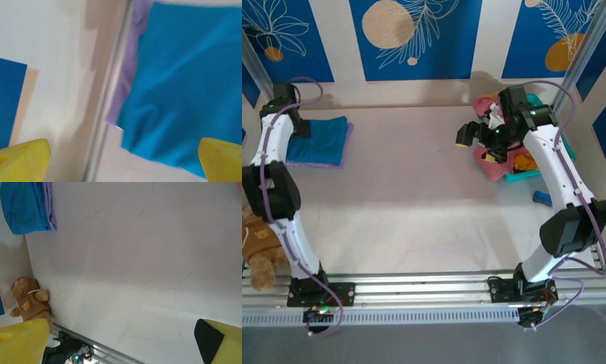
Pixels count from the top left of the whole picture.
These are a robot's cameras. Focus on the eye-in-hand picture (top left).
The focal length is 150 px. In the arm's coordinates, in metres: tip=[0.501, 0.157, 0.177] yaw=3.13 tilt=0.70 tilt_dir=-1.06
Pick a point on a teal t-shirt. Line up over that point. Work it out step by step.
Teal t-shirt: pixel (185, 83)
Going straight down, the gripper lands at: (152, 130)
Gap right in the picture ≈ 0.039 m
Gap up in the picture ≈ 0.054 m
Picture right, in the arm's axes = (cos(yaw), sin(yaw)) = (cos(3.13), sin(3.13)) = (-1.000, 0.012)
Picture up, in the arm's axes = (-sin(yaw), cos(yaw)) = (-0.012, -1.000)
Move = gap right × picture right + gap up × picture up = 0.039 × (-1.000, 0.012) + 0.054 × (-0.012, -1.000) = (-0.040, -0.054) m
New position = tip + move = (0.501, 0.157) + (-0.040, -0.054) = (0.461, 0.103) m
Length of the move = √((-0.040)² + (-0.054)²) = 0.067 m
Lined up before the move (within 0.02 m)? 0.067 ≥ 0.02, so no
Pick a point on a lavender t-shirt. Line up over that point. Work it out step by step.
Lavender t-shirt: pixel (130, 56)
Going straight down, the gripper lands at: (152, 130)
Gap right in the picture ≈ -0.035 m
Gap up in the picture ≈ 0.105 m
Picture right, in the arm's axes = (cos(yaw), sin(yaw)) = (cos(3.13), sin(3.13)) = (-1.000, 0.012)
Picture up, in the arm's axes = (-sin(yaw), cos(yaw)) = (-0.012, -1.000)
Move = gap right × picture right + gap up × picture up = -0.035 × (-1.000, 0.012) + 0.105 × (-0.012, -1.000) = (0.034, -0.105) m
New position = tip + move = (0.501, 0.157) + (0.034, -0.105) = (0.535, 0.052) m
Length of the move = √(0.034² + (-0.105)²) = 0.110 m
Lined up before the move (within 0.02 m)? 0.110 ≥ 0.02, so no
